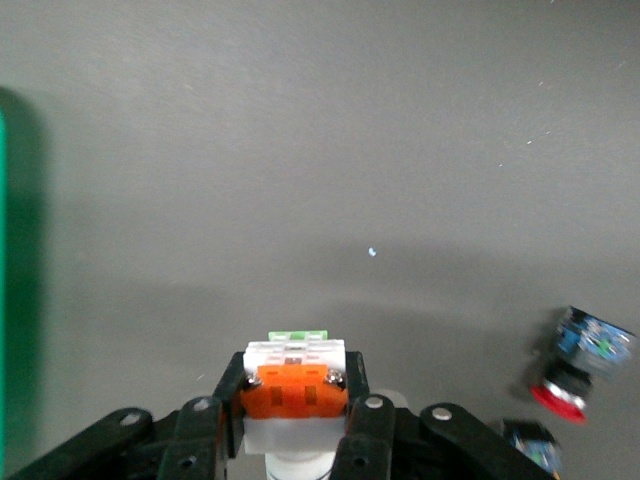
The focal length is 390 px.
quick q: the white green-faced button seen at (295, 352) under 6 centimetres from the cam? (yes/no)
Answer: no
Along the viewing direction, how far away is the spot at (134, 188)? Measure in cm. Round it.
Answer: 28 centimetres
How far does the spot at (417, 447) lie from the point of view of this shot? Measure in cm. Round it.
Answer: 10 centimetres
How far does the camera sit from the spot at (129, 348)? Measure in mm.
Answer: 308 millimetres
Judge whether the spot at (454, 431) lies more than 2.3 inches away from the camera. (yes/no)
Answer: yes
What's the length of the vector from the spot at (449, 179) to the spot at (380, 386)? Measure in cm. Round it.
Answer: 17 centimetres
